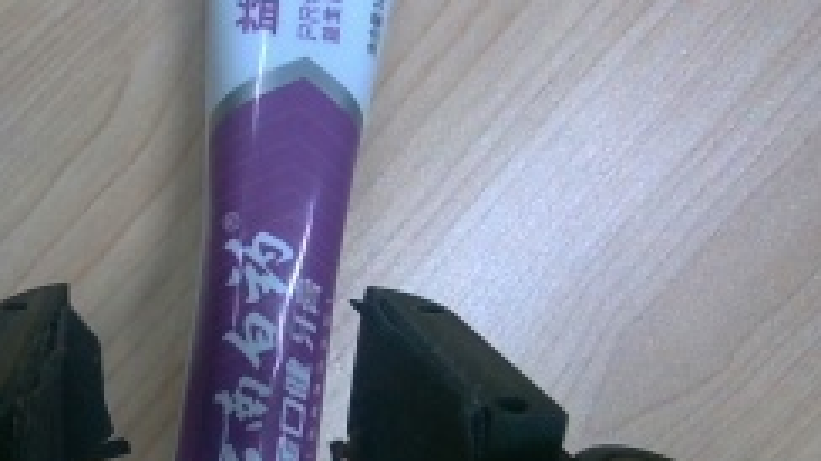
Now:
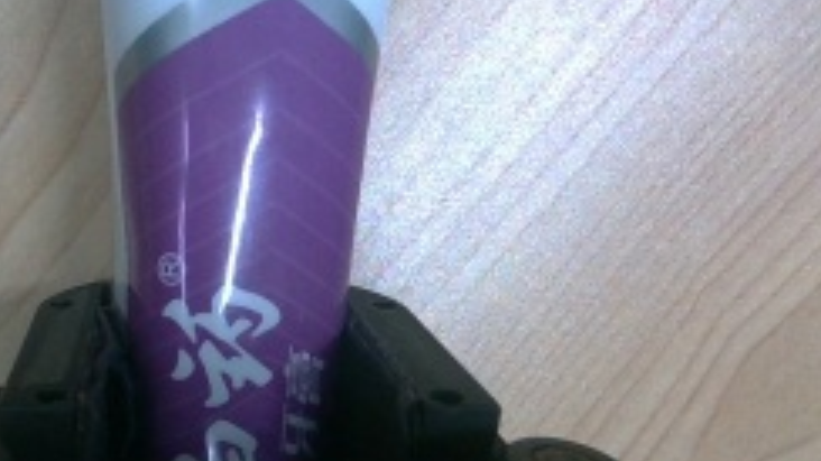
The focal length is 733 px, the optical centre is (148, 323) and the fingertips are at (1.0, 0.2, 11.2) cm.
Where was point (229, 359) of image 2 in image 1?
[261, 275]
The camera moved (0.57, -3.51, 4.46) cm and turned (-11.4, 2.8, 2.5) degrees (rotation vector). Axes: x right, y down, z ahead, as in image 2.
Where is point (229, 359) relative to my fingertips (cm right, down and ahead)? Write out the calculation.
Match in image 1: (261, 275)
Lens distortion: small
Corrected for the turn = (261, 275) rotated by (11.4, -2.8, -2.5) degrees = (222, 121)
Shift in y = 121 − 359 = -238 px
Pixels from centre = 121 − 323 = -202 px
Depth = (focal length × move down − pixels from centre × move ahead) / shift = (733 × (-3.51) − (-202) × 4.46) / (-238) = (-2572.83 − (-900.92)) / (-238) = -1671.91 / (-238) = 7.0 cm
Right of the camera = (x − centre x) × depth / focal length = (229 − 148) × 7.0 / 733 = 0.8 cm
Down from the camera = (y − centre y) × depth / focal length = (359 − 323) × 7.0 / 733 = 0.3 cm
Offset = (right, down, depth) − fingertips = (0.8, 0.3, 7.0) − (1.0, 0.2, 11.2) = (-0.2, 0.1, -4.2) cm
Would closing now pinch that exact spot? maybe
